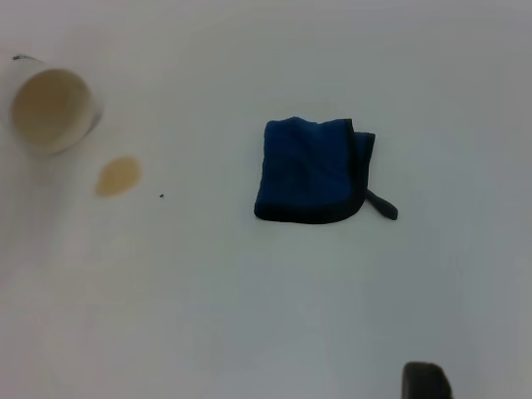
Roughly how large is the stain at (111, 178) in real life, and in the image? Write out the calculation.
True size: about 4.8 cm
Edge pixels: (95, 187), (138, 166)
Size in the image = sqrt((138 - 95)^2 + (187 - 166)^2) = 48 px
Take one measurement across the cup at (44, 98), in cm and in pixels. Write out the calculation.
True size: about 8.5 cm
Edge pixels: (29, 146), (55, 67)
Size in the image = sqrt((55 - 29)^2 + (146 - 67)^2) = 83 px
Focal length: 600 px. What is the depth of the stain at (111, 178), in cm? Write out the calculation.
Distance = focal length * true size / size in the image = 600 * 4.8 / 48 = 60.0 cm
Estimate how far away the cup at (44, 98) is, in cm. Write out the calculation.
Distance = focal length * true size / size in the image = 600 * 8.5 / 83 = 61.4 cm
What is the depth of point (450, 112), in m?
0.64
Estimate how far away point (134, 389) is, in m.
0.49
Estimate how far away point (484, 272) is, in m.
0.53
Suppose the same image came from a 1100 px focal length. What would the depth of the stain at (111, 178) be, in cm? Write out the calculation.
Distance = focal length * true size / size in the image = 1100 * 4.8 / 48 = 110.0 cm
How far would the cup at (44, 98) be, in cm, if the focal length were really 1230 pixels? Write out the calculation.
Distance = focal length * true size / size in the image = 1230 * 8.5 / 83 = 126.0 cm
